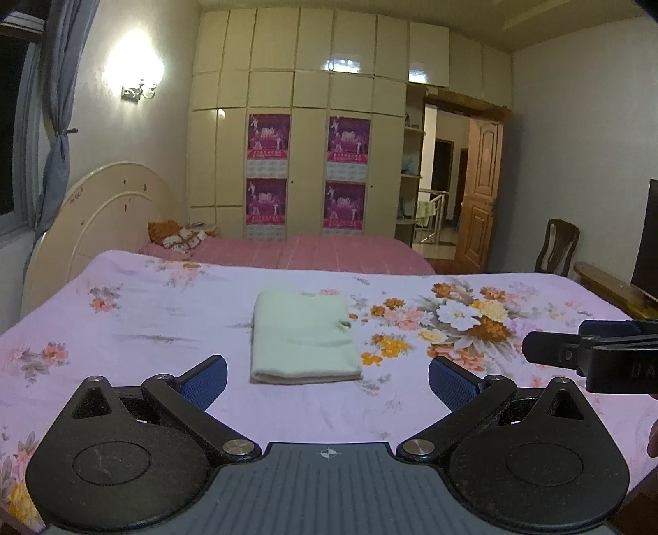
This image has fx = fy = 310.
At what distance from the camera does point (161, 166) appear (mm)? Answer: 2077 millimeters.
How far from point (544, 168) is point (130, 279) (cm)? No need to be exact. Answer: 321 centimeters.
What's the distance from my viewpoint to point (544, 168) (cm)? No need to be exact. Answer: 226 centimeters.
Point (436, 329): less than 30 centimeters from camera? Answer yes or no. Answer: No.
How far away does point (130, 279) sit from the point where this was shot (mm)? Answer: 731 millimeters.
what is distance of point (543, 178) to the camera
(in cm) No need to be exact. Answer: 228 centimeters.
